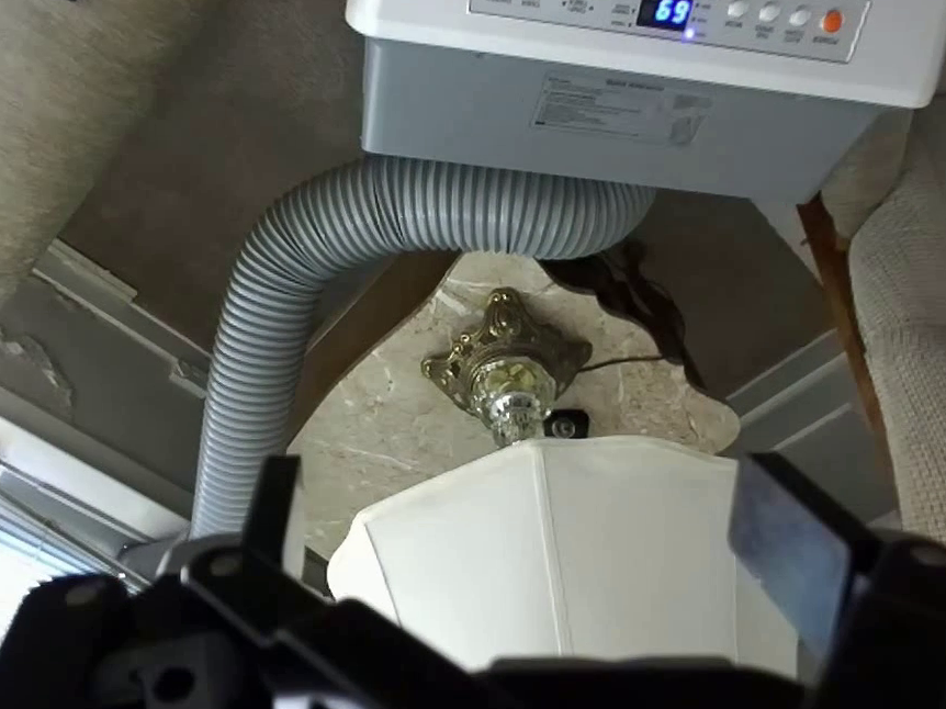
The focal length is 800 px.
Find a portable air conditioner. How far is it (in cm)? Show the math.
Location: (628, 52)
Edges: (364, 93), (934, 93)
Apparent size = 934 - 364 = 570 px
Physical size ~ 47.0 cm
Depth = focal length * physical size / apparent size = 800 * 47.0 / 570 = 66.0 cm
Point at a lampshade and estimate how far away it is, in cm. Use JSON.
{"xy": [618, 560], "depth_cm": 67.1}
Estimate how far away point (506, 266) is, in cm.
108.2
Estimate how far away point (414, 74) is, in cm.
67.0
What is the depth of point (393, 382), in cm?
120.0
